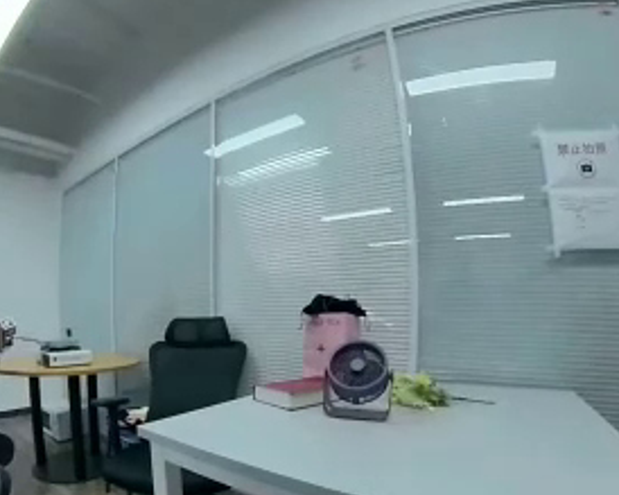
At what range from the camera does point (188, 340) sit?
1.664 metres

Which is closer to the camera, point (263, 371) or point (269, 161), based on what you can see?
point (263, 371)

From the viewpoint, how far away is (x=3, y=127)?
250.3cm

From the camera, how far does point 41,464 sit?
1.541m

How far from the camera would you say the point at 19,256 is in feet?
8.846

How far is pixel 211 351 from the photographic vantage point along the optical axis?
5.306 ft

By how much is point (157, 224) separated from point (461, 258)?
1876 millimetres

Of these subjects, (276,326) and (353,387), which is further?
(276,326)

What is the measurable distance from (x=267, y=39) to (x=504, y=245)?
1.759 meters

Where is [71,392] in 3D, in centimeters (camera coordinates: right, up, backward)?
(-141.0, -80.7, -158.3)

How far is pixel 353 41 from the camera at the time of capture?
177.9 cm

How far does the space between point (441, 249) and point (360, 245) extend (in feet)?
1.134

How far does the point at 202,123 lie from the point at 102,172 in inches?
48.77

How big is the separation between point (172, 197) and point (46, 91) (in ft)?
7.838

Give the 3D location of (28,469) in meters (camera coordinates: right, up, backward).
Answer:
(-1.859, -1.398, -1.456)

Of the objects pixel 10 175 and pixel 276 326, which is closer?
pixel 276 326

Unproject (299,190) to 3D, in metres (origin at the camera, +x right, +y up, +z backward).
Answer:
(-0.047, 0.284, -1.768)

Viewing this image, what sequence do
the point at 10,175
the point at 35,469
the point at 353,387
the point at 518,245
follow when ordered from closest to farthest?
the point at 353,387, the point at 518,245, the point at 35,469, the point at 10,175

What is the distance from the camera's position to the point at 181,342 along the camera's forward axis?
5.425 feet

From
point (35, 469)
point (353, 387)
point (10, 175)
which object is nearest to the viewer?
point (353, 387)

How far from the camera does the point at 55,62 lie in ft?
9.077

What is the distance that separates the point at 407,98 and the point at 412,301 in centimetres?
91.9

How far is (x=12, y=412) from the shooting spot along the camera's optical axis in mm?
2263
